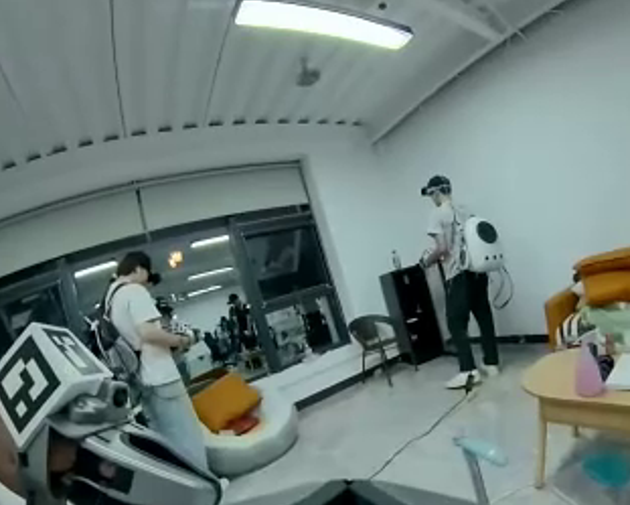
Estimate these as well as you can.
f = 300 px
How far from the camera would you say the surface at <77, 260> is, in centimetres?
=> 256.8
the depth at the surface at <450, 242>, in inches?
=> 87.0
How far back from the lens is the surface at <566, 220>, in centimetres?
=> 209.2
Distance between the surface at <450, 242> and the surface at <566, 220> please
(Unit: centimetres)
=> 105.2
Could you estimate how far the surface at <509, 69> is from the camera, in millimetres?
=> 2346
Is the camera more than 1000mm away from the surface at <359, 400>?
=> yes
